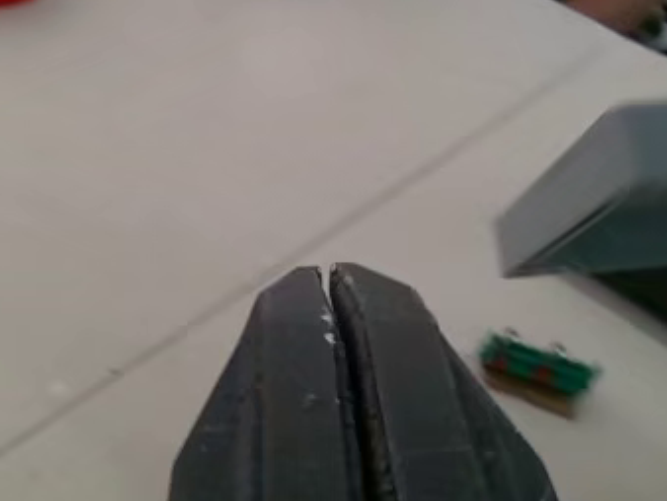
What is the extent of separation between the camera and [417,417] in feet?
0.220

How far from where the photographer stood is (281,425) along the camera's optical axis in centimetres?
6.5

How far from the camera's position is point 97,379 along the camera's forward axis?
28.8cm

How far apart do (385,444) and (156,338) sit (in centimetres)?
25.9

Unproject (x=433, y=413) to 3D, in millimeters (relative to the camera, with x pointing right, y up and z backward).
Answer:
(8, -14, -67)

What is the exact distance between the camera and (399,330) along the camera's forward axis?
0.253ft

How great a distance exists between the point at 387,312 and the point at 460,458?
0.064 feet

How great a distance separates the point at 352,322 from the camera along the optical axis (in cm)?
7.9

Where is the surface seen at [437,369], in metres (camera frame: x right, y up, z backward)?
(0.009, -0.011, -0.073)

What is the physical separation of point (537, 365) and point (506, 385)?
0.051 ft

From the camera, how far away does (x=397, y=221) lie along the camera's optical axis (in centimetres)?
41.8

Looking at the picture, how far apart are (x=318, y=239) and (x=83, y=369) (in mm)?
142

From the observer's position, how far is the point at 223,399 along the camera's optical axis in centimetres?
7.2

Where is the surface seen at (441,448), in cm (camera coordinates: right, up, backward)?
(0.9, -1.6, -6.5)

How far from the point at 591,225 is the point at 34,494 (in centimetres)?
19.7

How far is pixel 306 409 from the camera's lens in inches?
2.64

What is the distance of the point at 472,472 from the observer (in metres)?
0.063
